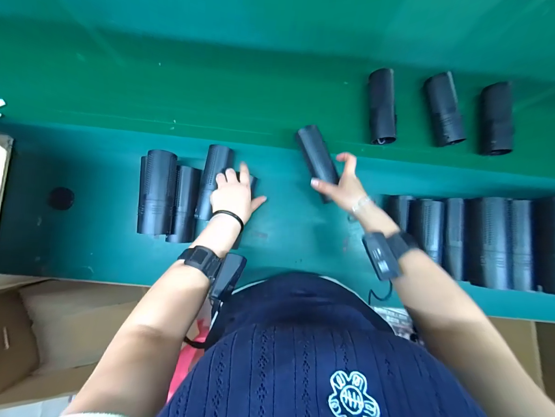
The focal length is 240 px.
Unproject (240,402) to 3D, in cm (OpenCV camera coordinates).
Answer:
(-2.4, 12.7, 15.5)

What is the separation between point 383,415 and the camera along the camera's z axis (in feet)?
0.53

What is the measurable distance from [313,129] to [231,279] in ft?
1.12

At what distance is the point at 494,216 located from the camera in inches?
16.61

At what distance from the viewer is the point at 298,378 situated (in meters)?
0.17

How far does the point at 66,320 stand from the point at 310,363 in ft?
4.09

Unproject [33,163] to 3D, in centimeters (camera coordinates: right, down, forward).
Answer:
(-55.0, -10.0, 53.2)

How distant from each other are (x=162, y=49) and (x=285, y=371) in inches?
28.68

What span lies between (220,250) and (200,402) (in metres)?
0.24

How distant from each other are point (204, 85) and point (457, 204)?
664mm

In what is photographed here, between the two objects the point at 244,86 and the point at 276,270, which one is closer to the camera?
the point at 276,270

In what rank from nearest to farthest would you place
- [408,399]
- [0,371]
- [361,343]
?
1. [408,399]
2. [361,343]
3. [0,371]

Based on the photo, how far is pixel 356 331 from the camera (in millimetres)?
218

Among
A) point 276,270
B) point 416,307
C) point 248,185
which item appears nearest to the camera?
point 416,307

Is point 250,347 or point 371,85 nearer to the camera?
point 250,347

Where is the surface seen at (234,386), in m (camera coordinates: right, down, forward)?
(-0.030, 0.123, 0.164)

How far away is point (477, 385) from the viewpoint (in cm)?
27.3

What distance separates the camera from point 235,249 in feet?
1.70

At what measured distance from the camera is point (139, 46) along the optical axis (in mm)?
595

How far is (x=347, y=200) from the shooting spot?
427mm

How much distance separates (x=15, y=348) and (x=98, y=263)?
37.45 inches

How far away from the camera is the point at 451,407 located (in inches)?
6.55

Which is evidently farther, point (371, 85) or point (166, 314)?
point (371, 85)
